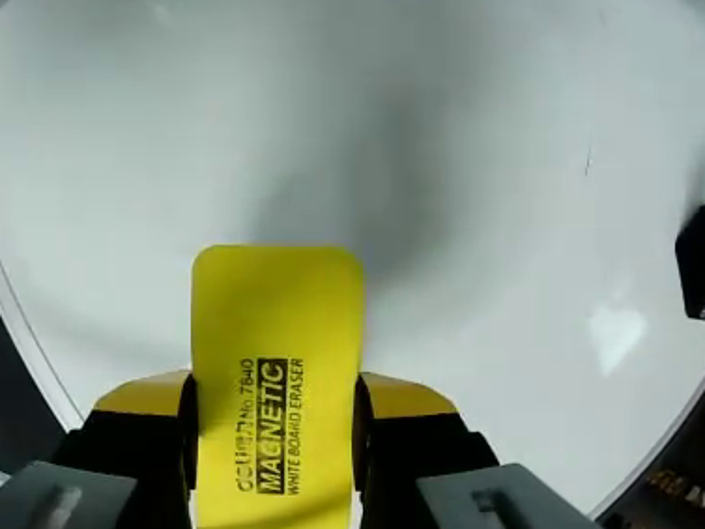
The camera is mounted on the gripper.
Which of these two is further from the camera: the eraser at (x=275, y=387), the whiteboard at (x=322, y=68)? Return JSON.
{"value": "whiteboard"}
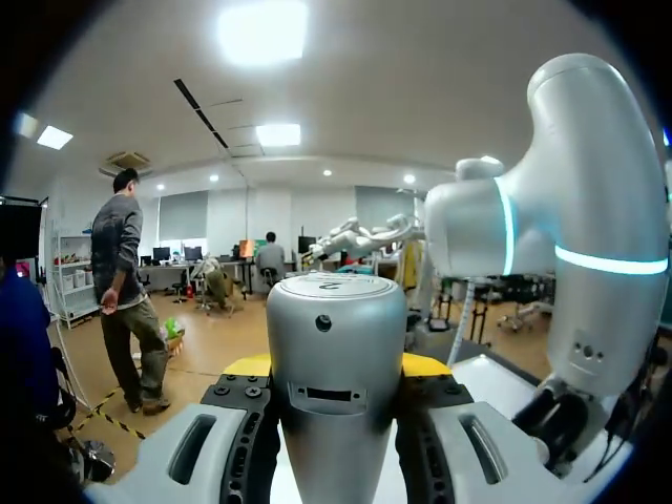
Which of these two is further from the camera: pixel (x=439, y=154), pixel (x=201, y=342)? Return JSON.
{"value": "pixel (x=439, y=154)"}
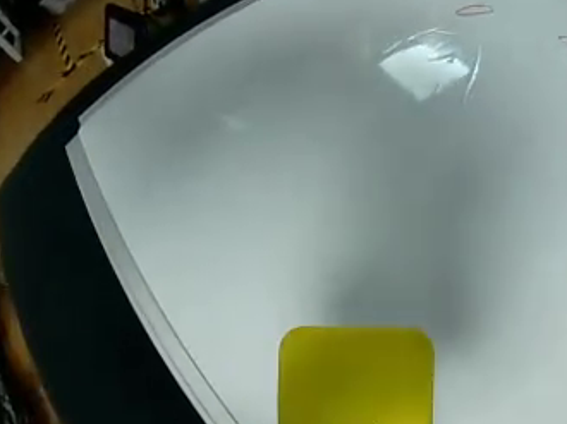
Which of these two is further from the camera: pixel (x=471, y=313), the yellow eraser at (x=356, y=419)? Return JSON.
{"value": "pixel (x=471, y=313)"}
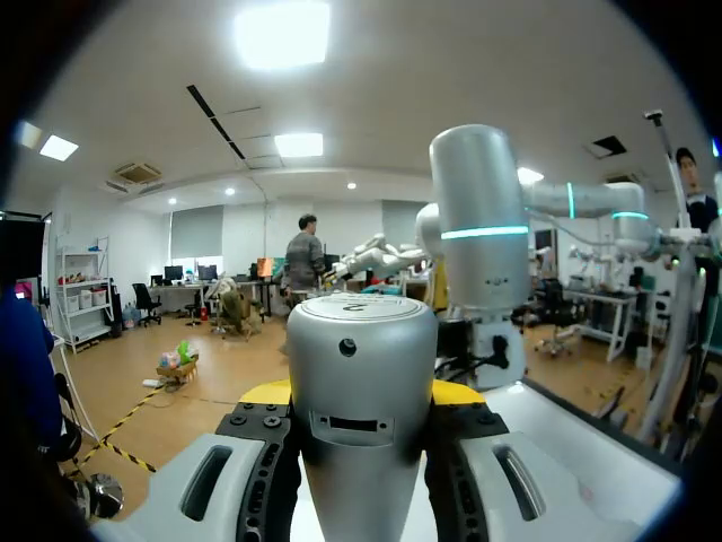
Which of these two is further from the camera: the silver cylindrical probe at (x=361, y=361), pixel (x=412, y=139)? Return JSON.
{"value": "pixel (x=412, y=139)"}
